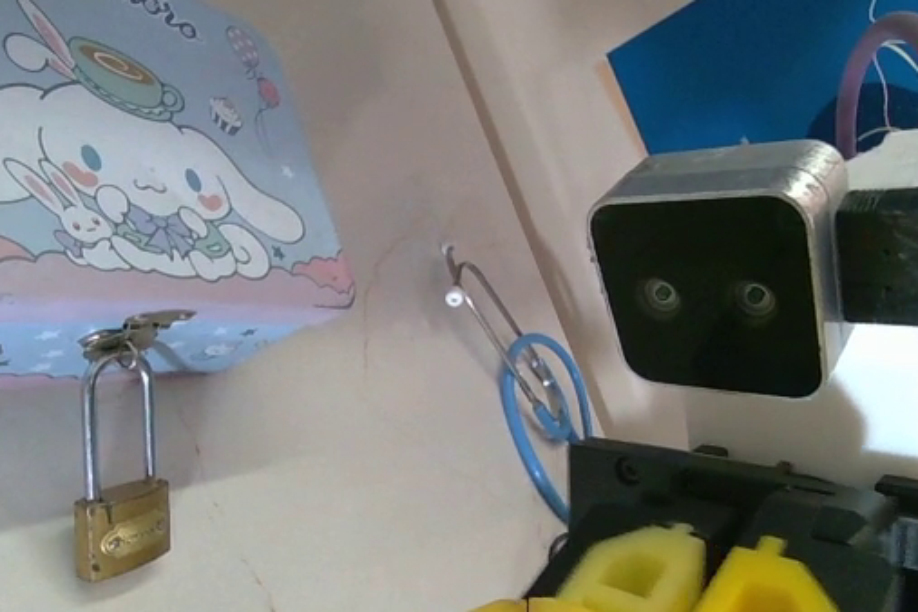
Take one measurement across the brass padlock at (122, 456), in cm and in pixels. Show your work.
Physical size ~ 7.3 cm
Opposite edges: (122, 348), (122, 573)
Apparent size = 573 - 348 = 225 px
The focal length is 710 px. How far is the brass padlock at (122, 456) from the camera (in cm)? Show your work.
Depth = focal length * physical size / apparent size = 710 * 7.3 / 225 = 23.0 cm
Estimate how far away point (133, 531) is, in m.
0.23
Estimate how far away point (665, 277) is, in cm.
13.4
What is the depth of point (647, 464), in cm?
15.4
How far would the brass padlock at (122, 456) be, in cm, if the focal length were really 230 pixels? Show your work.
Depth = focal length * physical size / apparent size = 230 * 7.3 / 225 = 7.5 cm
